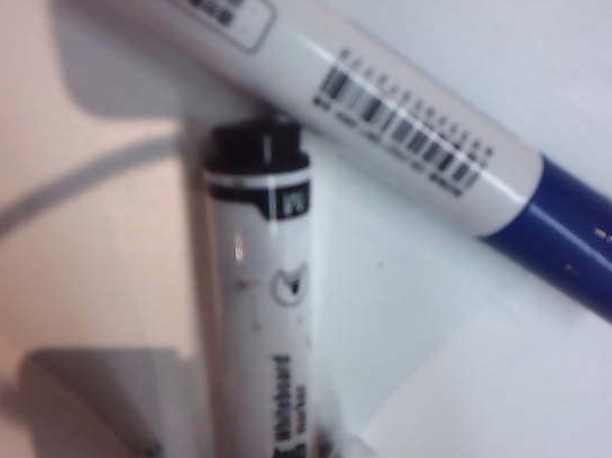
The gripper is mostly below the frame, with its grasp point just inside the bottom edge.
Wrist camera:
[INFO] gripper tip distance to the blue-capped marker near (261, 31): 7.2 centimeters
